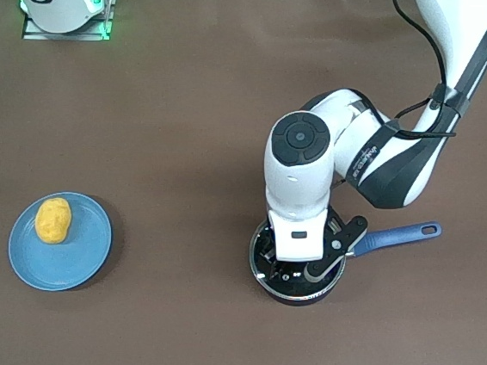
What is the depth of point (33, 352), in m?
1.033
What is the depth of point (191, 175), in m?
1.150
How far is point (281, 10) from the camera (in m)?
1.265
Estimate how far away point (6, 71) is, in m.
1.229
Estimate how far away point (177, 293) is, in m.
1.071
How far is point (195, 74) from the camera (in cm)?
122.8
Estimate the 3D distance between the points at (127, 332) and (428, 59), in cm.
85.3
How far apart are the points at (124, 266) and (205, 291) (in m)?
0.167
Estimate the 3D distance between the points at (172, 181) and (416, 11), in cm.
66.7
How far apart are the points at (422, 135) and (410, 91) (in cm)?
57.5
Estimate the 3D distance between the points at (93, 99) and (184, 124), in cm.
20.7
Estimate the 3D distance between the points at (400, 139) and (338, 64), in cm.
59.7
